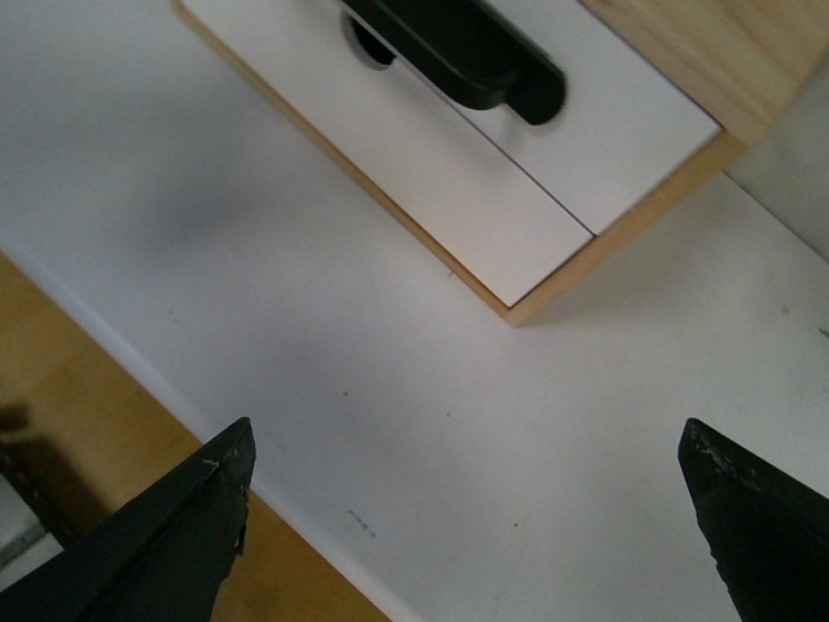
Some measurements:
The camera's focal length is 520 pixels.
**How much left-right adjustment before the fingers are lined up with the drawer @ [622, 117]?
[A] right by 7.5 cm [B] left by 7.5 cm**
A

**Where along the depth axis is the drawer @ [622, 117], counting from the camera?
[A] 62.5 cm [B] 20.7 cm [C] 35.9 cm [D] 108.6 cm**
B

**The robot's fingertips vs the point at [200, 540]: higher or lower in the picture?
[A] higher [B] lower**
A

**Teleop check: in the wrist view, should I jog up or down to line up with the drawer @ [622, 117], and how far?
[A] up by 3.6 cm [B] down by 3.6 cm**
A

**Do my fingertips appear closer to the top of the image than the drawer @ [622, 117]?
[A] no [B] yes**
A

